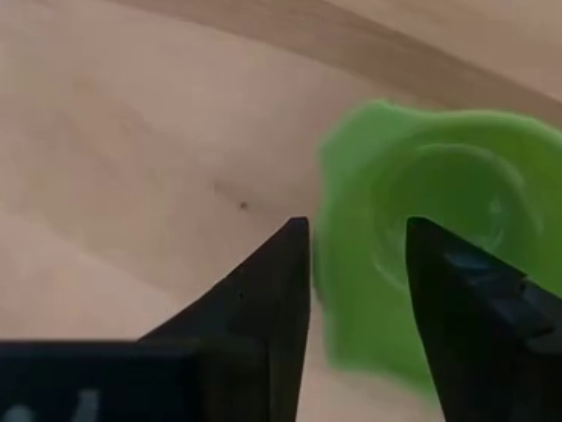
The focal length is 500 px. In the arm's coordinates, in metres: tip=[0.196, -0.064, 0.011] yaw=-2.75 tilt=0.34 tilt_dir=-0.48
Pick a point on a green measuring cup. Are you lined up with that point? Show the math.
Green measuring cup: at (482, 232)
Going straight down, the gripper lands at: (376, 212)
Gap right in the picture ≈ 0.027 m
Gap up in the picture ≈ -0.005 m
Picture right, in the arm's axes = (cos(yaw), sin(yaw)) = (cos(-2.75), sin(-2.75)) = (-0.924, -0.382)
Picture up, in the arm's axes = (-sin(yaw), cos(yaw)) = (0.382, -0.924)
Move = gap right * picture right + gap up * picture up = 0.027 * (-0.924, -0.382) + (-0.005) * (0.382, -0.924) = (-0.027, -0.006) m
New position = tip + move = (0.196, -0.064) + (-0.027, -0.006) = (0.169, -0.070) m
Length of the move = sqrt((-0.027)^2 + (-0.006)^2) = 0.028 m
Lined up (within 0.02 m)? 0.028 >= 0.02, so no
